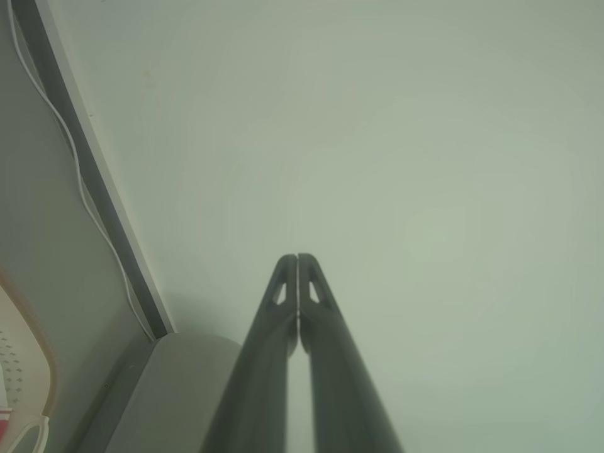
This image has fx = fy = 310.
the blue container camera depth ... blue container not found
